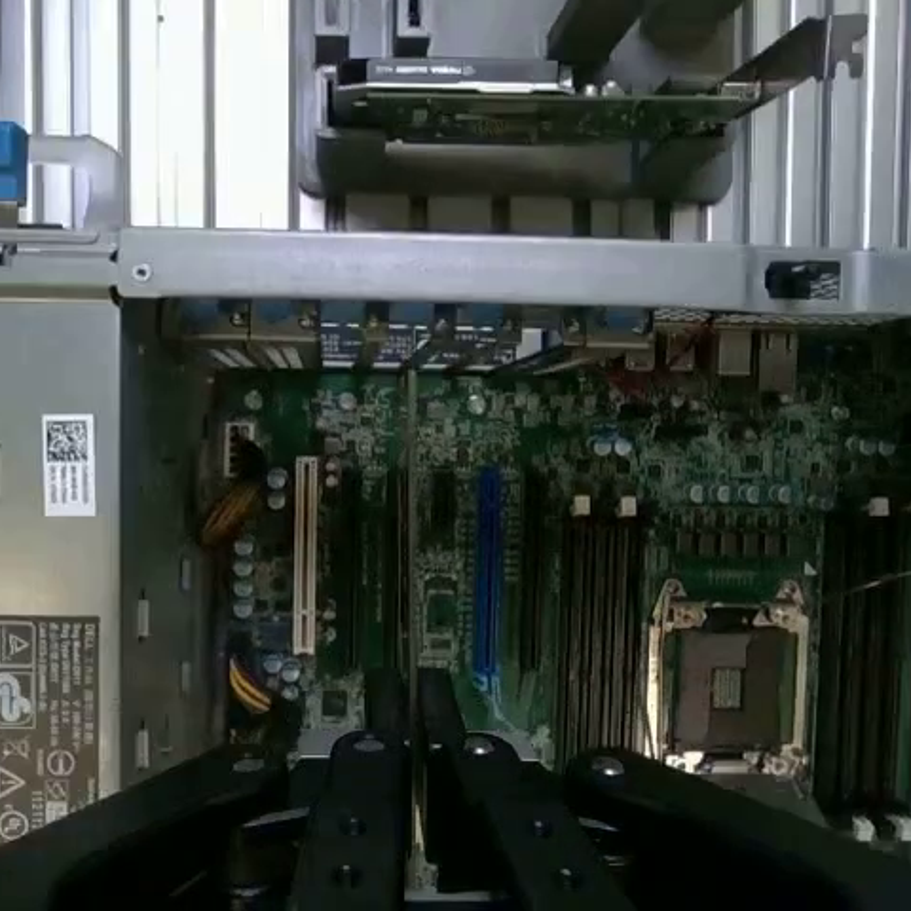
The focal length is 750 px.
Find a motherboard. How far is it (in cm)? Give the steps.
Position in the image: (593, 539)
Opposite edges: (224, 555), (828, 555)
Span in the image = 828 − 224 = 604 px
Actual span ≈ 28.0 cm
Distance from the camera = focal length × actual span / span in the image = 750 × 28.0 / 604 = 34.8 cm
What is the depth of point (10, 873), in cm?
7.5
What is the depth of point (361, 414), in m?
0.34
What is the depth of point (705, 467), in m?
0.34
